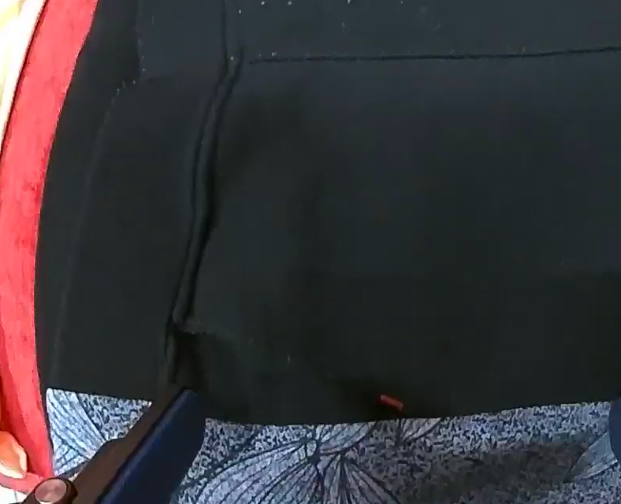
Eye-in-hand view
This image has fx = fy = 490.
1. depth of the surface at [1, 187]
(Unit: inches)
roughly 7.4in
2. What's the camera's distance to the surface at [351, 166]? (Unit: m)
roughly 0.143m
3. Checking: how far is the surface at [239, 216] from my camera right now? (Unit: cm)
roughly 14.4cm
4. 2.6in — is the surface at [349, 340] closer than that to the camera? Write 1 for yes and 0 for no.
0
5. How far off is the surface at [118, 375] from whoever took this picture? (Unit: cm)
roughly 13.5cm
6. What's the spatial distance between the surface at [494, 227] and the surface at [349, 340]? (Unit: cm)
roughly 5.3cm
